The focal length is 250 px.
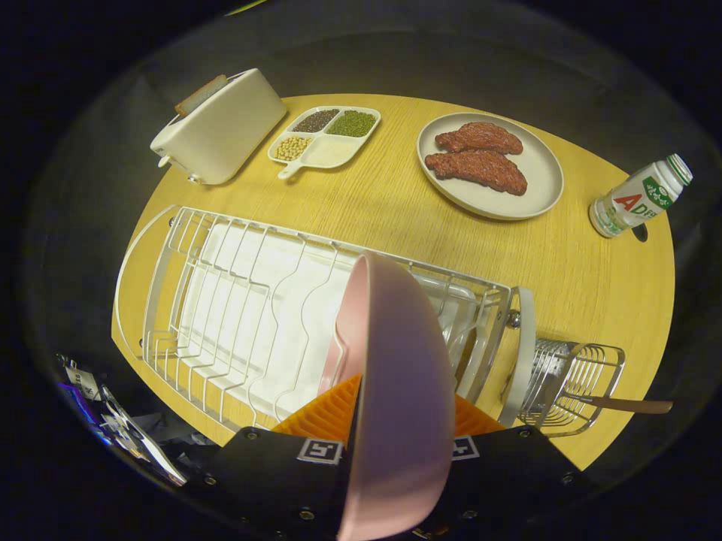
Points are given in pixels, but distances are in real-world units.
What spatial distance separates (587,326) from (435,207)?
250 mm

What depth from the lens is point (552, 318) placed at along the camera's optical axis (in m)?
0.20

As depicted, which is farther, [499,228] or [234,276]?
[234,276]

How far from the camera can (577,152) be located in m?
0.25

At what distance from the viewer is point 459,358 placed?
0.696ft

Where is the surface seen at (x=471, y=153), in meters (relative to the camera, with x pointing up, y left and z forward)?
(0.178, -0.137, 0.264)

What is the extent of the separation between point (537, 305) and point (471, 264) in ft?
0.30

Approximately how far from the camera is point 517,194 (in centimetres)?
24.7

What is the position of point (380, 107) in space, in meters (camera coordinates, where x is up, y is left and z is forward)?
(0.342, -0.024, 0.355)

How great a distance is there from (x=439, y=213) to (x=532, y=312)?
179mm

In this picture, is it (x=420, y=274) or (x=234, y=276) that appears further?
(x=234, y=276)

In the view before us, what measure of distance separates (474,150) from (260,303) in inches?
13.86

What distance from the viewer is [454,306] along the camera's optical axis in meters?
0.23

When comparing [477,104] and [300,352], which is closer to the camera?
[300,352]

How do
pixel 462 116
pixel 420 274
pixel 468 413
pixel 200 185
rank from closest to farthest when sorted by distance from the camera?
pixel 468 413, pixel 420 274, pixel 462 116, pixel 200 185

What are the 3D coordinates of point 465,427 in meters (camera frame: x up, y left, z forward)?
(-0.072, -0.039, 0.072)

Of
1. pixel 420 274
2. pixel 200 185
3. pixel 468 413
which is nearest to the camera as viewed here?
pixel 468 413

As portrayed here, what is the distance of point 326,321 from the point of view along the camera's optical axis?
0.831 ft

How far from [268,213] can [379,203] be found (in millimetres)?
154

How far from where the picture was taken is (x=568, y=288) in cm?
20.8

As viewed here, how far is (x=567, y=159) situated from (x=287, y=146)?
460 millimetres

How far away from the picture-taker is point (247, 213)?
1.087 ft

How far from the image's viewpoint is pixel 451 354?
0.706ft
